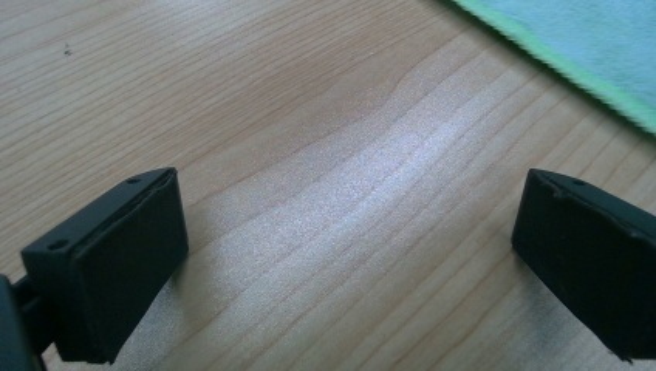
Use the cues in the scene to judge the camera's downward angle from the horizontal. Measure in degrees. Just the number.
68
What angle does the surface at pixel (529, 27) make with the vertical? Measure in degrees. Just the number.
89
